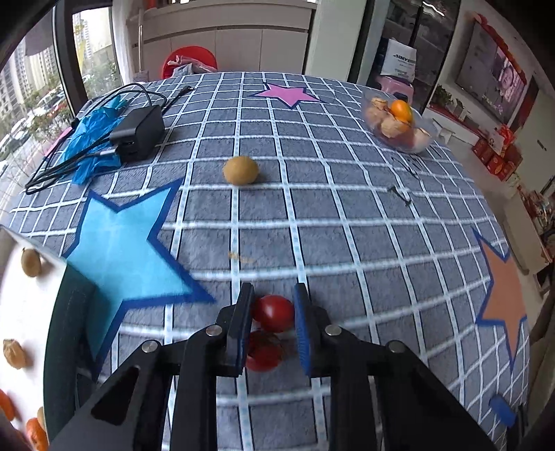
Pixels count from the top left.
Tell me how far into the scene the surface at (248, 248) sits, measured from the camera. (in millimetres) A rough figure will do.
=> 142 millimetres.
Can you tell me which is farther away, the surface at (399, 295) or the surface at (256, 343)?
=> The surface at (399, 295).
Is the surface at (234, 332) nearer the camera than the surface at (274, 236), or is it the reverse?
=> The surface at (234, 332).
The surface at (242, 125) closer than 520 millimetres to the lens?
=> Yes.
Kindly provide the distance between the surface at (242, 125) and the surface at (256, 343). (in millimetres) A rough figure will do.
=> 225 millimetres.
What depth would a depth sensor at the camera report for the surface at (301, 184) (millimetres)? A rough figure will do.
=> 179 millimetres.
